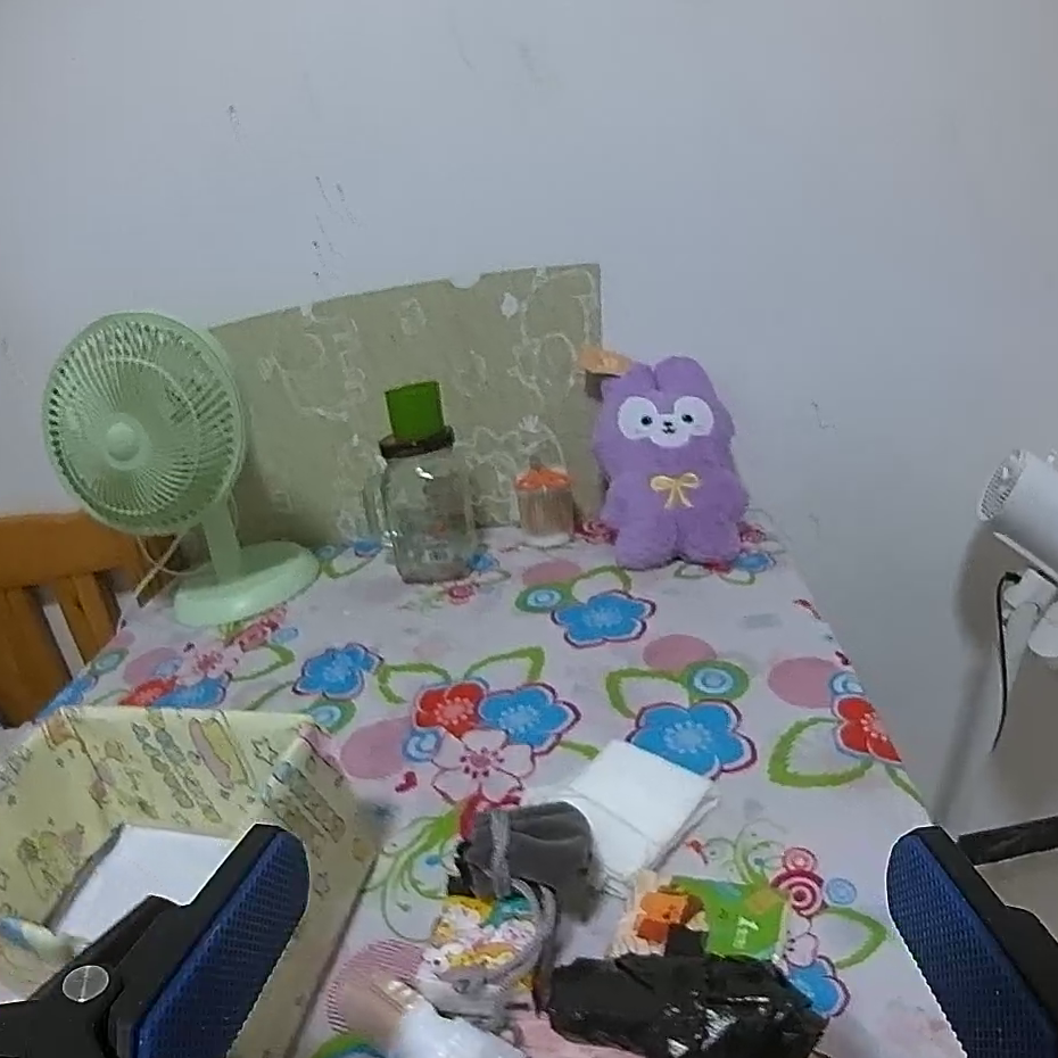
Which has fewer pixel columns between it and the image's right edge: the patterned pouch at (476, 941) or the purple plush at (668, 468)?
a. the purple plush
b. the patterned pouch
a
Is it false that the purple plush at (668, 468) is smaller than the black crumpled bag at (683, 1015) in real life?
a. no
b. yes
b
